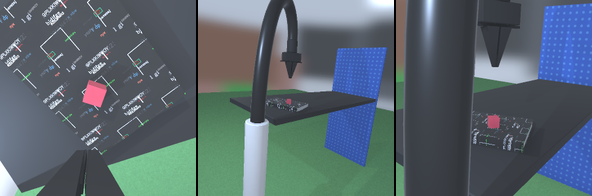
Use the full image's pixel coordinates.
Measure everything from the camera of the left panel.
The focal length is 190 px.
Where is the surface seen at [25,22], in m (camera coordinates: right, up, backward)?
(-0.091, 0.095, -0.245)

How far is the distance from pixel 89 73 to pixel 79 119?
0.071m

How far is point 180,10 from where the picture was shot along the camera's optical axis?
26.1cm

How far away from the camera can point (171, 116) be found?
312mm

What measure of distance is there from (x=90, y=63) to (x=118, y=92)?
0.187ft

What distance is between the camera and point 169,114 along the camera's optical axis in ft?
1.019

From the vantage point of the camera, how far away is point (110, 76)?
26.8 centimetres

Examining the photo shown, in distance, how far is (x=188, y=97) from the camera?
0.302 metres

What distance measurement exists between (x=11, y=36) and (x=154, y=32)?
193mm

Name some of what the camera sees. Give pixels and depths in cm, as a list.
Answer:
- block (94, 93): 25.0 cm
- book (79, 47): 25.5 cm

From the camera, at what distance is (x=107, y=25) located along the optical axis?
0.246m

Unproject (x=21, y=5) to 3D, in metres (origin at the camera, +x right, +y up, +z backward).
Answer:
(-0.093, 0.113, -0.238)

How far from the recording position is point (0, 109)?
30.6 centimetres

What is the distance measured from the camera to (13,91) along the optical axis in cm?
29.7
